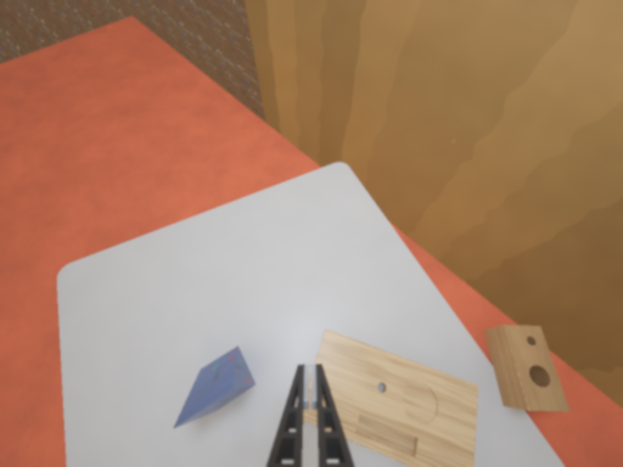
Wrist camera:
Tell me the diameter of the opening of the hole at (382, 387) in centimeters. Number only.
0.9
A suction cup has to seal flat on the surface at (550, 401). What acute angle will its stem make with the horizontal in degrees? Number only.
90
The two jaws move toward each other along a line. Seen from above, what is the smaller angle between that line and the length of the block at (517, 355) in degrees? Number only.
88
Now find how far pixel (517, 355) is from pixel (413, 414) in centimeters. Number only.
12.1
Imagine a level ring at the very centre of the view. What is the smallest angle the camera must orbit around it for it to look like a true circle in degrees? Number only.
28
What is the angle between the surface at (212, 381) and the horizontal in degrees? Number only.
65
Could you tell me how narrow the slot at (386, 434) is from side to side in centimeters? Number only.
1.5
